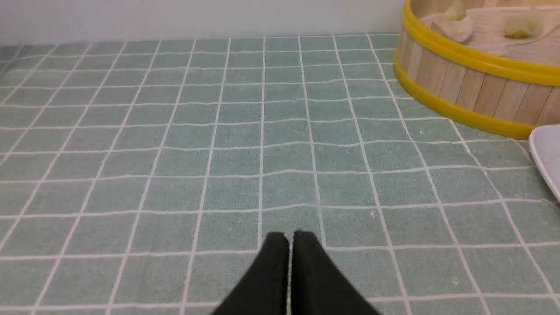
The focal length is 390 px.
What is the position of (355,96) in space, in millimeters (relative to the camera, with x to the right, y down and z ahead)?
(79, -72, 428)

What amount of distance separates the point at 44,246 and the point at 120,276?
65mm

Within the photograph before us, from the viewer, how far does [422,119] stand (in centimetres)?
39.7

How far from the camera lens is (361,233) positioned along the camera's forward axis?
29.1cm

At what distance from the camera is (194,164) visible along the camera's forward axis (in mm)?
344

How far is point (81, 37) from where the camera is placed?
0.525 metres

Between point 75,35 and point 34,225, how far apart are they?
32.6 cm

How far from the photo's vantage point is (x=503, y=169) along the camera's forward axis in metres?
0.342

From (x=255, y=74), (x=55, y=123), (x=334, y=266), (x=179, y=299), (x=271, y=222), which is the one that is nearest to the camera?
(x=334, y=266)

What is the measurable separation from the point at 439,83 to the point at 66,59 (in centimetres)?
43.4

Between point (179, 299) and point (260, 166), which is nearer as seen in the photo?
point (179, 299)

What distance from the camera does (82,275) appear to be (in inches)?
10.33

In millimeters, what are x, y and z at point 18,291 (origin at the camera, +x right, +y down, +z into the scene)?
(-169, 83, 253)

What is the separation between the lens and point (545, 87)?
339mm

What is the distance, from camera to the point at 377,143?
368 mm

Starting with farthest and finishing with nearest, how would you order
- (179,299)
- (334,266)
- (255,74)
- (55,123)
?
1. (255,74)
2. (55,123)
3. (179,299)
4. (334,266)

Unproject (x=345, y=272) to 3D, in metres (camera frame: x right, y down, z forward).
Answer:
(0.043, 0.074, 0.266)

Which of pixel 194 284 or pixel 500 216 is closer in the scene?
pixel 194 284

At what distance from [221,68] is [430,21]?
0.874ft

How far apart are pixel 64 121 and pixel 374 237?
315 mm

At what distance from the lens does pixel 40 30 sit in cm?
51.5

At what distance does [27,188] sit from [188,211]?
0.449ft

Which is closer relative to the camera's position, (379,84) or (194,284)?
(194,284)
